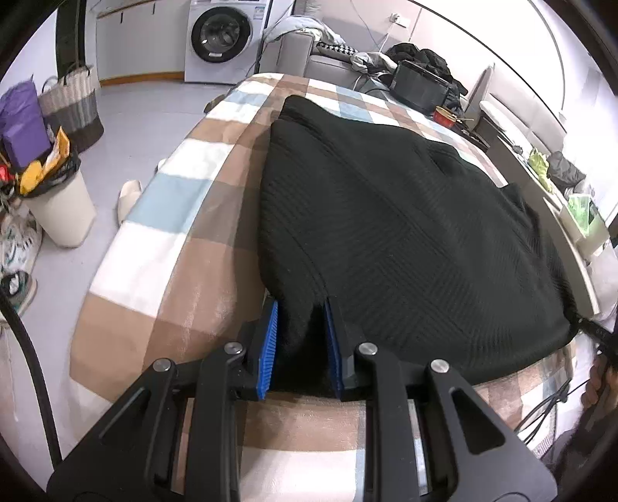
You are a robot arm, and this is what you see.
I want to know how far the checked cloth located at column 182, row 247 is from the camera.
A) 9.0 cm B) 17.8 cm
B) 17.8 cm
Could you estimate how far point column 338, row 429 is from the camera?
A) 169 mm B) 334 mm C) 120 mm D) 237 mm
C) 120 mm
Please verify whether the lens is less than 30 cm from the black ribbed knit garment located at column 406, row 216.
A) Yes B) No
A) Yes
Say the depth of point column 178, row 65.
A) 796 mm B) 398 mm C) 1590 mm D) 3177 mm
C) 1590 mm
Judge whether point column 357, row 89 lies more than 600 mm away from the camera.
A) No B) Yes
B) Yes
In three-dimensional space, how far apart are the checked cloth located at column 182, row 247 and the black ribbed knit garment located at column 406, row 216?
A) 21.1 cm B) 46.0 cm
A) 21.1 cm
